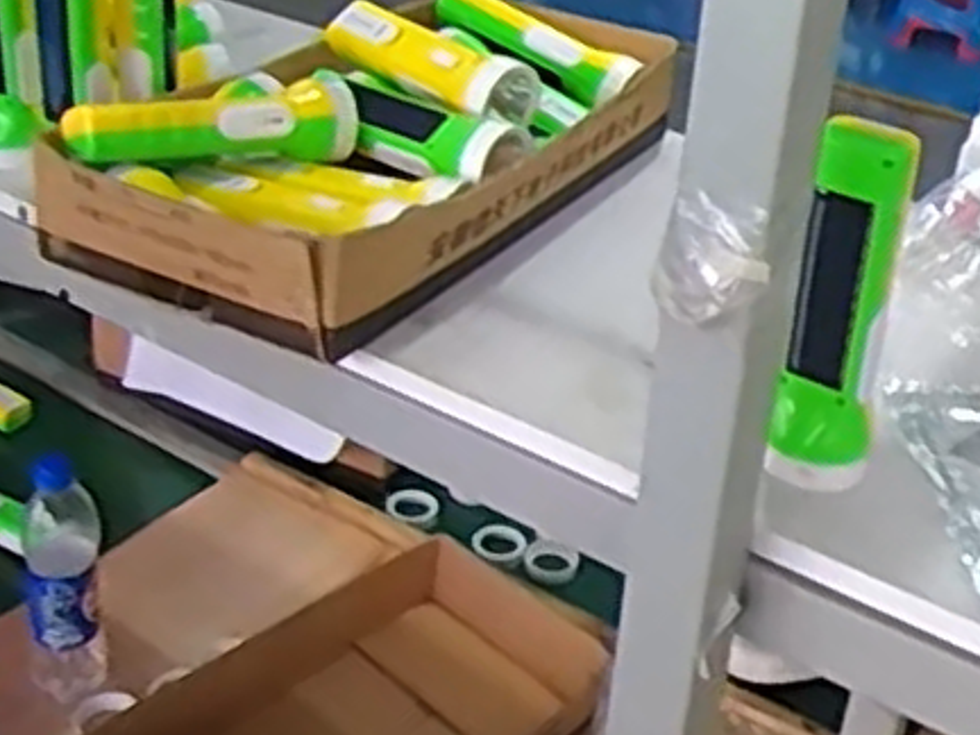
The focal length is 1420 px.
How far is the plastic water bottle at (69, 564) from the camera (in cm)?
122.8
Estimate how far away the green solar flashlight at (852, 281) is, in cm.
64.3
